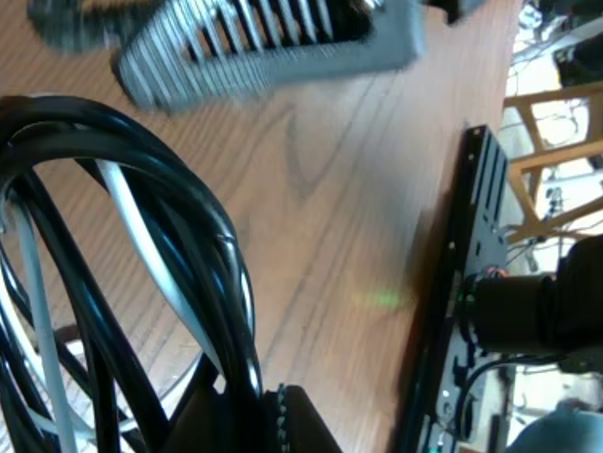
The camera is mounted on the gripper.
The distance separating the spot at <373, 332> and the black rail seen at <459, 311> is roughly 8.6 centimeters.
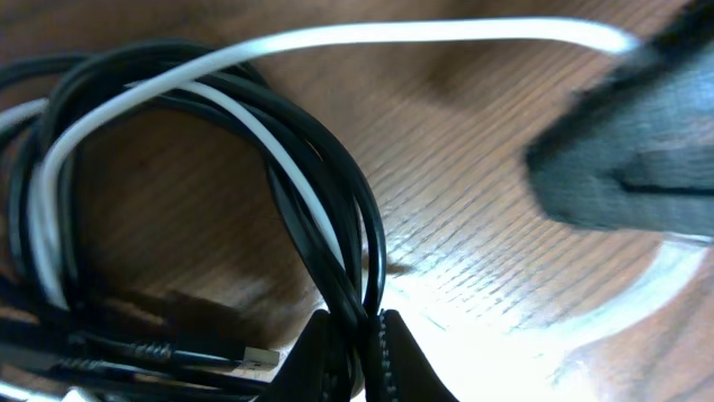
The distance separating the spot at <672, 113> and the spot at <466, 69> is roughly 7.5 centimeters.
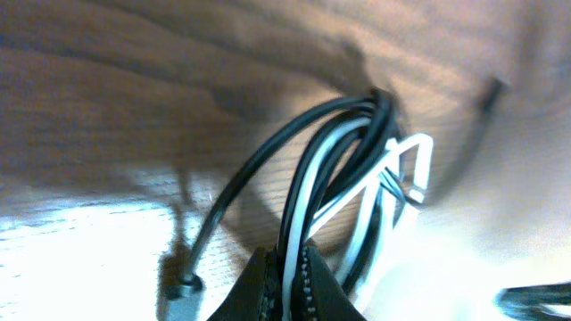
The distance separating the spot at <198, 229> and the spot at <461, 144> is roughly 19.4 centimeters.
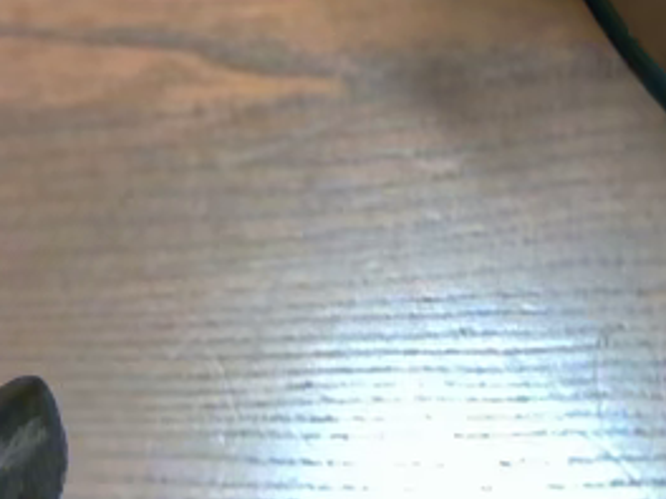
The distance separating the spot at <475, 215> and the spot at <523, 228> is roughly 1.0 centimeters.
